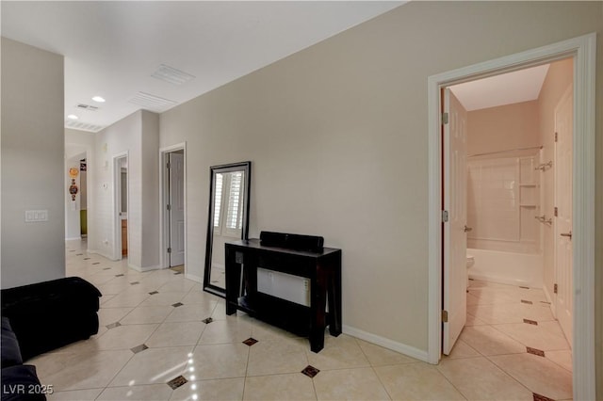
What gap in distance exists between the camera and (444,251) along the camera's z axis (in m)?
2.09

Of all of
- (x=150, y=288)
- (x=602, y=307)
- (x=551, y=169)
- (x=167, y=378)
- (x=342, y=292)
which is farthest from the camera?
(x=150, y=288)

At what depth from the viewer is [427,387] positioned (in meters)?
1.78

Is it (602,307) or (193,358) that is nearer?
(602,307)

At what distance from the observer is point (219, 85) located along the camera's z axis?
12.1 feet

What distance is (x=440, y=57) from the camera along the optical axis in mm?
2000

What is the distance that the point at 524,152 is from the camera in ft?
13.6

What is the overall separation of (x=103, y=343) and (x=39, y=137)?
2.16 m

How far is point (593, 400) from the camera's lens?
1504 millimetres

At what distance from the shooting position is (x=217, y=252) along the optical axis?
147 inches

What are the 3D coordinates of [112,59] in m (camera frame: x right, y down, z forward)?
(-2.09, -1.56, 2.97)

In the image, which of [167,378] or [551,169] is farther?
[551,169]

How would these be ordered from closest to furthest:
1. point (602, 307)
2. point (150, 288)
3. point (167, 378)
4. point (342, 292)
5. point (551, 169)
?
point (602, 307) < point (167, 378) < point (342, 292) < point (551, 169) < point (150, 288)

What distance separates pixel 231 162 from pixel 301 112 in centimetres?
129

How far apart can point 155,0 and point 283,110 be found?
4.61 ft

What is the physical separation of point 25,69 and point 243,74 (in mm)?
2149

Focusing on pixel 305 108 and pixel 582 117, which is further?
pixel 305 108

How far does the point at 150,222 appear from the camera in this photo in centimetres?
471

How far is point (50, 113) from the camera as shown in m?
2.81

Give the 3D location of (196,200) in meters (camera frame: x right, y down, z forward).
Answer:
(-1.62, -0.01, 4.15)

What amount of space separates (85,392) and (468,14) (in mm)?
3617

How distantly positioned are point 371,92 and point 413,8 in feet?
2.17

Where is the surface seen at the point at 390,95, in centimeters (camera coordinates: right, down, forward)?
(74, -87, 223)
